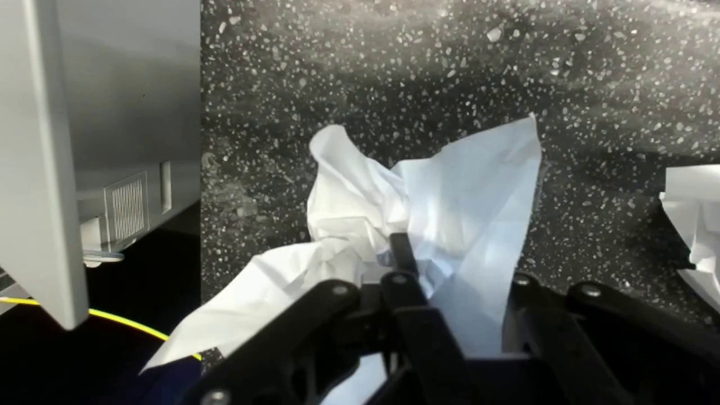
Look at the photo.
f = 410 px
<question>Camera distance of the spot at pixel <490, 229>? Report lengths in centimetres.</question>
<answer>15.3 cm, roughly.</answer>
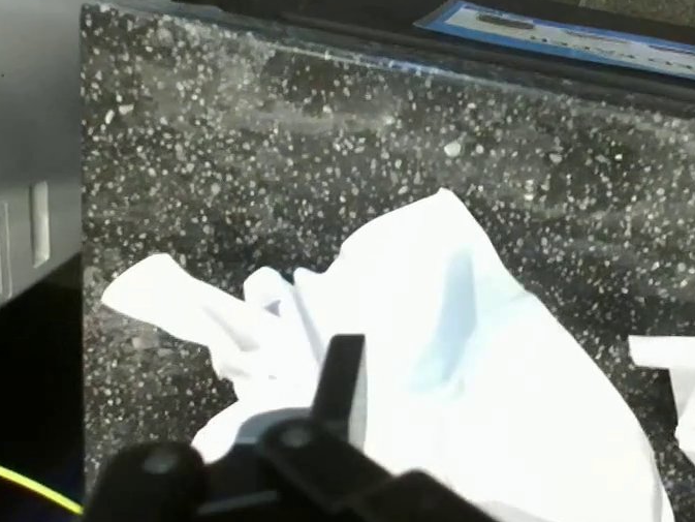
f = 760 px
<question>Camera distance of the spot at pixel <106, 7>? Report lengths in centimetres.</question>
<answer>25.5 cm, roughly.</answer>
